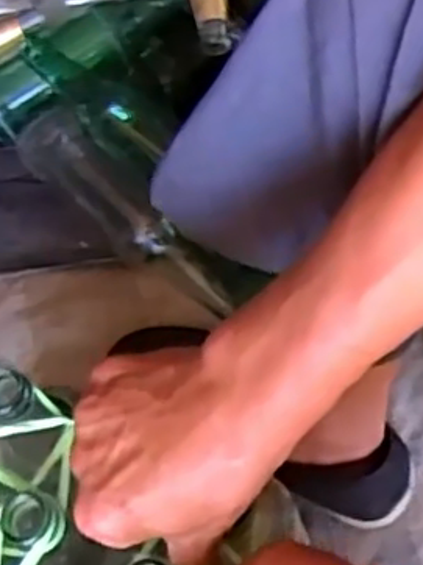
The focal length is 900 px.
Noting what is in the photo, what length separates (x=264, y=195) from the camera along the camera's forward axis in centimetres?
48.0

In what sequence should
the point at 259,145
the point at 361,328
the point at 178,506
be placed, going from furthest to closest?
the point at 259,145, the point at 178,506, the point at 361,328

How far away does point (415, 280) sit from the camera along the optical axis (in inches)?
13.24

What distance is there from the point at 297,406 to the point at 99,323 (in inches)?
16.80

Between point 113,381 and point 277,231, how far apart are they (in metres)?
0.133

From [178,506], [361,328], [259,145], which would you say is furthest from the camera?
[259,145]

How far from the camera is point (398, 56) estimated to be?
341 mm

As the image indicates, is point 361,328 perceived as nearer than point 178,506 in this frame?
Yes

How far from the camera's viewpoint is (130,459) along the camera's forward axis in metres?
0.402

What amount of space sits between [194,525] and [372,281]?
142 mm

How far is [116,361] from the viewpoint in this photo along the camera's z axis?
17.02 inches

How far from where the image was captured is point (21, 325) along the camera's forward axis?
78.0cm

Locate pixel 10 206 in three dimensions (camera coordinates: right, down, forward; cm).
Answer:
(-18.5, -7.0, 82.5)

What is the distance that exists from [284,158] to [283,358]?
12.9 centimetres

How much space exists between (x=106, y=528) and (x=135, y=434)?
42 millimetres

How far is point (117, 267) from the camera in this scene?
79.7cm

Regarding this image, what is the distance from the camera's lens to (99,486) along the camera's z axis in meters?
0.406

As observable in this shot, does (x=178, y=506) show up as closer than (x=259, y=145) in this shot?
Yes

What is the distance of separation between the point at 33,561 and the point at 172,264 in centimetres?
34.1

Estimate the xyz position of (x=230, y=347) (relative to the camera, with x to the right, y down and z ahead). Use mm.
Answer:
(8, 27, 386)

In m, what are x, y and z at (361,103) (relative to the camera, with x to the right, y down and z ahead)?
(0.062, -0.074, 0.366)

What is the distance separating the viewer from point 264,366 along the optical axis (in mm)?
372
